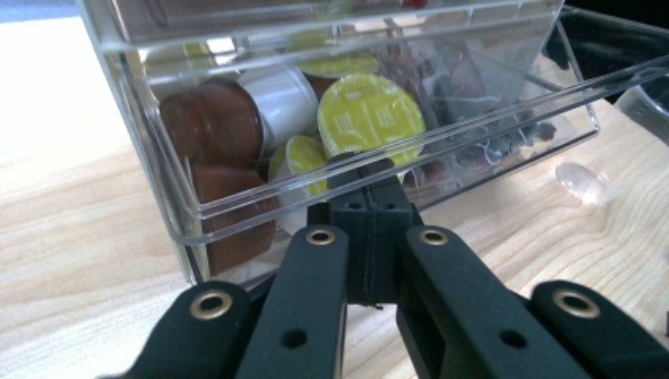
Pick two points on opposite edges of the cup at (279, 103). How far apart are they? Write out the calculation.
Physical size ≈ 2.8 cm
Endpoints: (260, 111), (313, 91)
Apparent size = √((313 - 260)² + (111 - 91)²) = 57 px
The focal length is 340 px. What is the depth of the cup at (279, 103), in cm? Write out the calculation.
Depth = focal length × physical size / apparent size = 340 × 2.8 / 57 = 16.7 cm
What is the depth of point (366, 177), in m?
0.11
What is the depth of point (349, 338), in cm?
19.2
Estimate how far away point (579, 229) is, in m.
0.27
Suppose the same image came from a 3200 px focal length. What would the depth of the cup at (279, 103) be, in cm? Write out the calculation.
Depth = focal length × physical size / apparent size = 3200 × 2.8 / 57 = 157.2 cm
